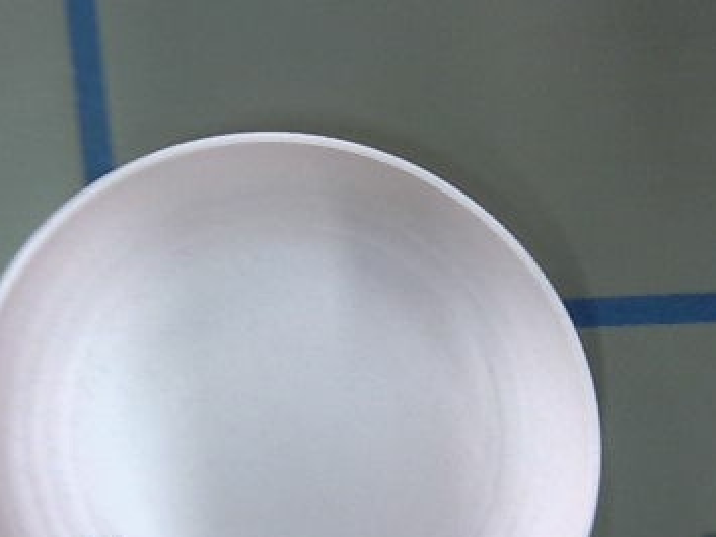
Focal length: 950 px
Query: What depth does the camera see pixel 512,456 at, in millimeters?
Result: It's 309 mm away.
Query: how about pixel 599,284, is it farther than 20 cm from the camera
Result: yes
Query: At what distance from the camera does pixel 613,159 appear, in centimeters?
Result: Roughly 31.2 cm.
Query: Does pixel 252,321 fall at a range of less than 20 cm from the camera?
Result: no
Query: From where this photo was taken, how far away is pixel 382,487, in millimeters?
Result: Close to 313 mm.
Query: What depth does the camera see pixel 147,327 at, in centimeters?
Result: Approximately 30.4 cm.
